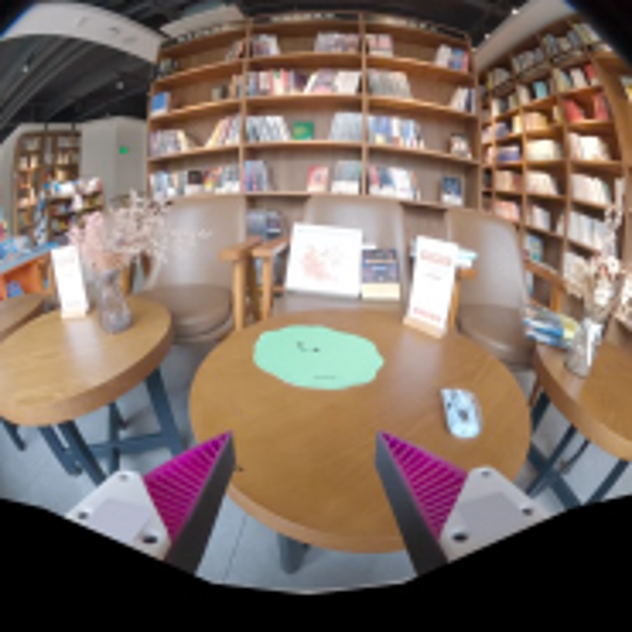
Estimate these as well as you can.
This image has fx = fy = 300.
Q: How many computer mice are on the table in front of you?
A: There is one mouse on the table.
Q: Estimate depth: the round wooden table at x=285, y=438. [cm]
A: 36.7 centimetres
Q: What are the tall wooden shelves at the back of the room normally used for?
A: Storing and displaying books
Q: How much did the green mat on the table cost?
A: I can't tell what the green mat cost from what I see.
